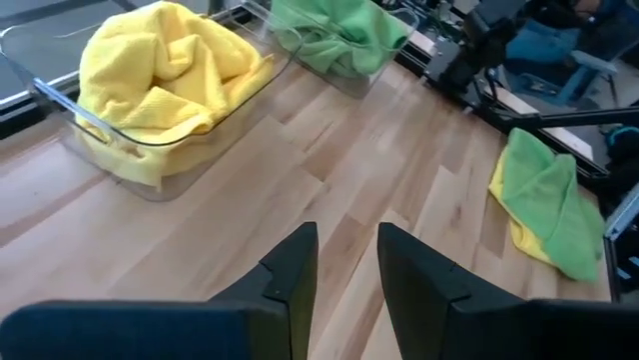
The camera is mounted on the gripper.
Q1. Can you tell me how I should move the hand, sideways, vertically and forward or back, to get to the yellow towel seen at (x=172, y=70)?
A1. Left by 15.0 cm; up by 5.1 cm; forward by 22.0 cm

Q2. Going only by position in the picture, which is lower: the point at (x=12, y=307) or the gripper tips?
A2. The point at (x=12, y=307)

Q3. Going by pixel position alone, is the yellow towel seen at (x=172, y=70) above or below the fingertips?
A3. Above

